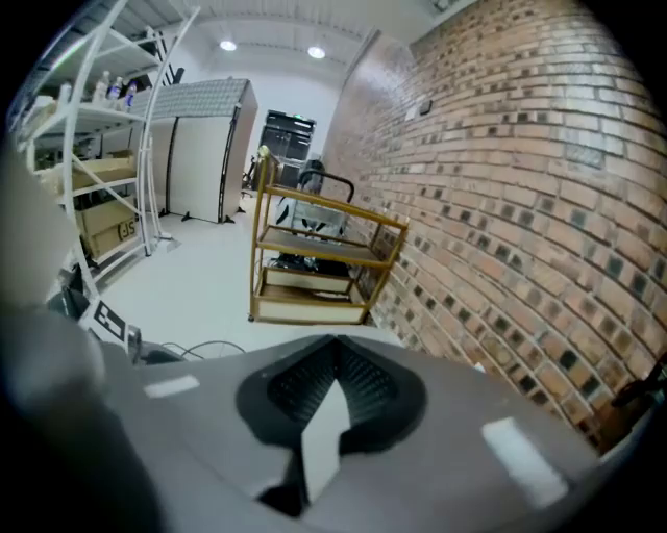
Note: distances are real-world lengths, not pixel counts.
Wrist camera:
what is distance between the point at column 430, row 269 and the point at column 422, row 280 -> 65 millimetres or so.
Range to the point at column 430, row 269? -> Its depth is about 600 millimetres.
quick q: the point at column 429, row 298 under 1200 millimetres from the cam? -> yes
